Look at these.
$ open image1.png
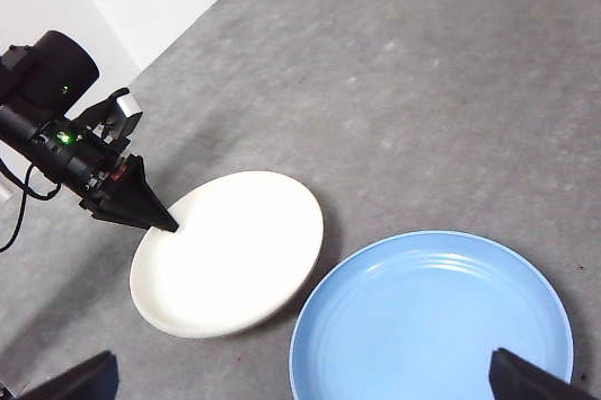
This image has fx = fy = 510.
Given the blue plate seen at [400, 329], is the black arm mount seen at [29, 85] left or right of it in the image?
left
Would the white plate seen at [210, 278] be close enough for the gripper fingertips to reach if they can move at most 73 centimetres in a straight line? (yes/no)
yes
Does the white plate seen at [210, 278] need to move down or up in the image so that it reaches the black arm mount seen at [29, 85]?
up
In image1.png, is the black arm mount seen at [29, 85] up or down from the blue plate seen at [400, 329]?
up
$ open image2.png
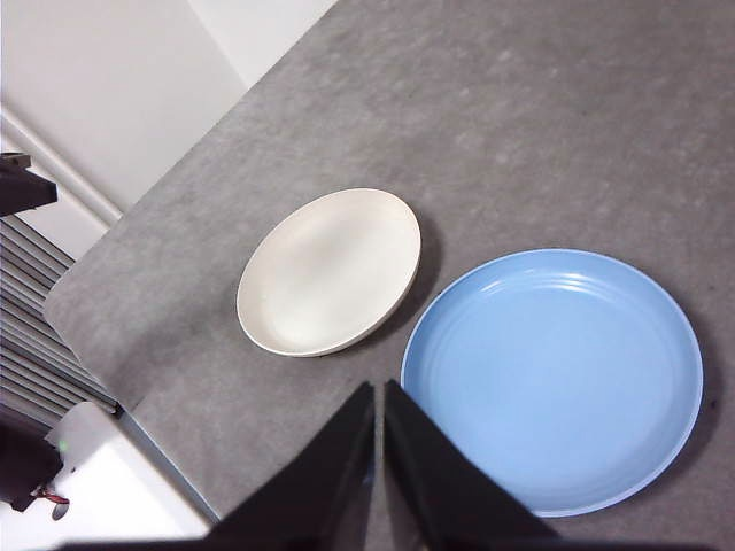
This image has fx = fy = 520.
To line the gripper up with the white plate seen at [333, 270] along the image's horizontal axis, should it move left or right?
left
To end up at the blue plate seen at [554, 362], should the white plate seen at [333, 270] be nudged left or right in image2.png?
right
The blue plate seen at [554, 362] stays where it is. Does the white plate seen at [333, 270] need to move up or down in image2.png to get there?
down
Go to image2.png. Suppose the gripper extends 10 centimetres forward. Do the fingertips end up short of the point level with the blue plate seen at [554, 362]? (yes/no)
yes
